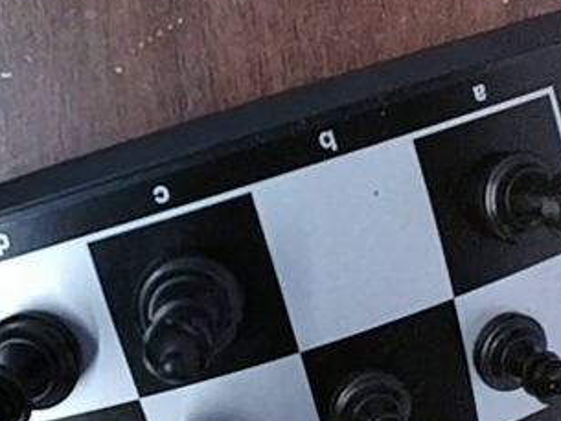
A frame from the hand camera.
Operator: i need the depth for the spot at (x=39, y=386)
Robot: 100 millimetres.
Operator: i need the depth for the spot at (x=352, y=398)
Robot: 111 millimetres.
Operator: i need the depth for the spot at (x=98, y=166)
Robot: 109 millimetres.
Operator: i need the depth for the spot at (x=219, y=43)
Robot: 126 millimetres.
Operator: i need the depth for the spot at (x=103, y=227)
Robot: 110 millimetres.
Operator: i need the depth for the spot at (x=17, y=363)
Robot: 98 millimetres.
